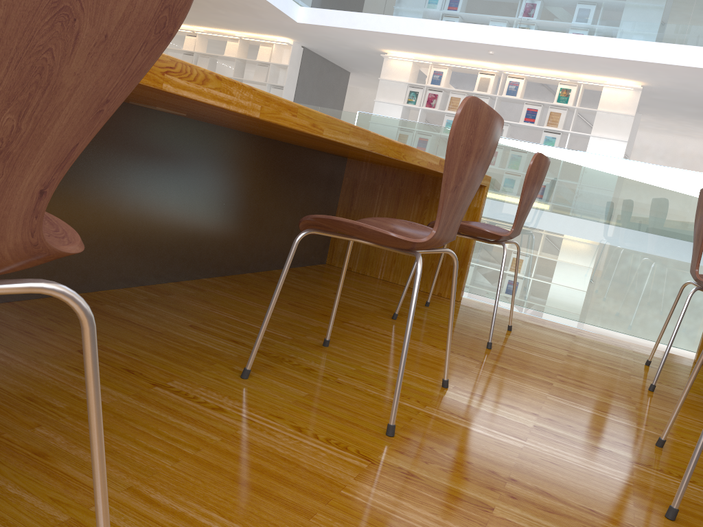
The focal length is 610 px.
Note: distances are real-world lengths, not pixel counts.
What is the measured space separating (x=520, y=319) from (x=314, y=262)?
103 cm

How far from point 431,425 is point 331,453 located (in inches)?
12.3

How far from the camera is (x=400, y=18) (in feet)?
25.9

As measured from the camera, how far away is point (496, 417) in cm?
146

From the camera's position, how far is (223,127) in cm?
214

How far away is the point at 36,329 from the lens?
140 cm

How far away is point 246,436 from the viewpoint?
3.60 feet

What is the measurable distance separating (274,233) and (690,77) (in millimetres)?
6422

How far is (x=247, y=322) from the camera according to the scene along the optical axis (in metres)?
1.82

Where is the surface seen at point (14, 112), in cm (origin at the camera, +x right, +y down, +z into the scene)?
(-22, -10, 40)

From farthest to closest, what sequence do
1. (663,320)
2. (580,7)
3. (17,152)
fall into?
(580,7) → (663,320) → (17,152)

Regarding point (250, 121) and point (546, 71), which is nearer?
point (250, 121)

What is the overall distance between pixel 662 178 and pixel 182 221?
205 cm

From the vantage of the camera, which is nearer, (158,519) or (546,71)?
(158,519)

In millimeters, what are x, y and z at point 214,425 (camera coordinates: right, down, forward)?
(-251, 297, 1114)

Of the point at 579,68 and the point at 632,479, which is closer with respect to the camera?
the point at 632,479

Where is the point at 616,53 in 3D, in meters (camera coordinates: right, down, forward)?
(3.00, -2.38, 6.89)

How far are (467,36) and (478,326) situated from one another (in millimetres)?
6045

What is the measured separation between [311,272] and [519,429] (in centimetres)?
159

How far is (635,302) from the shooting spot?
2752mm

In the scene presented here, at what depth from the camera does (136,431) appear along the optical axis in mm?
1034

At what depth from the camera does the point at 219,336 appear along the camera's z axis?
163 cm

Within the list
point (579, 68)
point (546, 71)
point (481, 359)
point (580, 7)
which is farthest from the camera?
point (546, 71)
